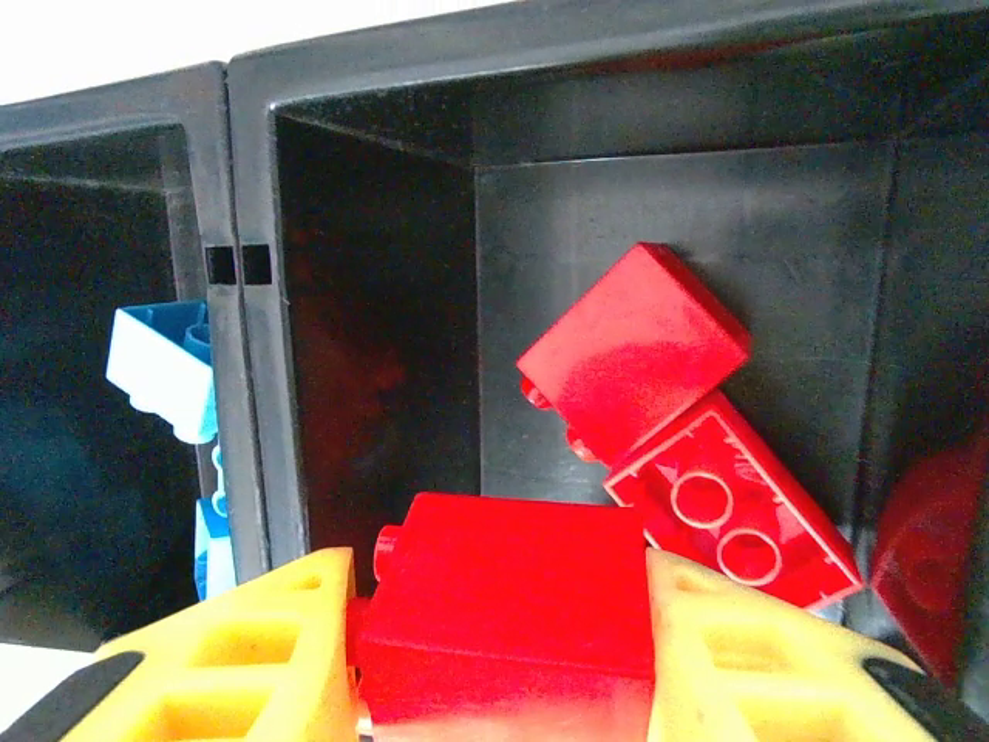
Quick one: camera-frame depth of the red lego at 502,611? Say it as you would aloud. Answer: seventy-four millimetres
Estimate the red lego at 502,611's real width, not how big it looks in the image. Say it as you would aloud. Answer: thirty-six millimetres
